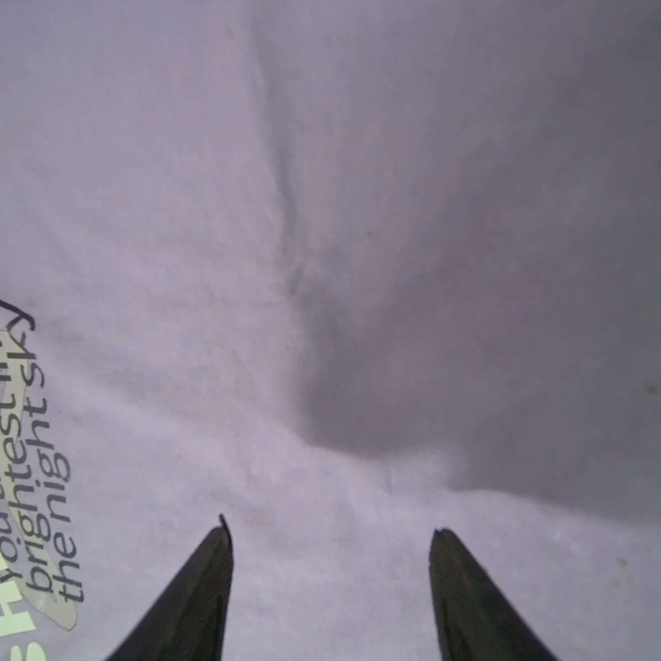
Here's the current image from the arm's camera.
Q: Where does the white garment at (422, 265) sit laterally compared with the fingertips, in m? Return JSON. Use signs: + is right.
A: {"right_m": 0.028}
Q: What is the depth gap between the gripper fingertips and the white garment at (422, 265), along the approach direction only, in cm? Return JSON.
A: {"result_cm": 3.8}
